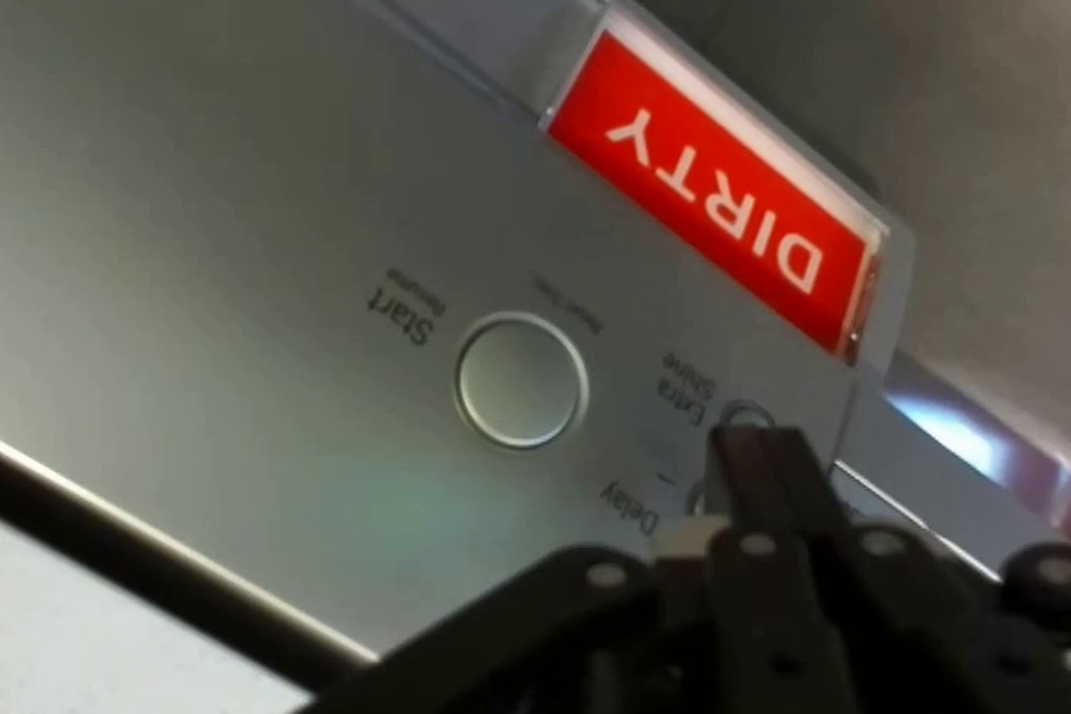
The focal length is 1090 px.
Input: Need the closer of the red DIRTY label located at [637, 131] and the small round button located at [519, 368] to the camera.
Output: the small round button
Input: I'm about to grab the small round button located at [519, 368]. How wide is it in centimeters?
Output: 2.1 cm
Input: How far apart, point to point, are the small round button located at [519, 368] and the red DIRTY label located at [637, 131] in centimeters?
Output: 6.5 cm
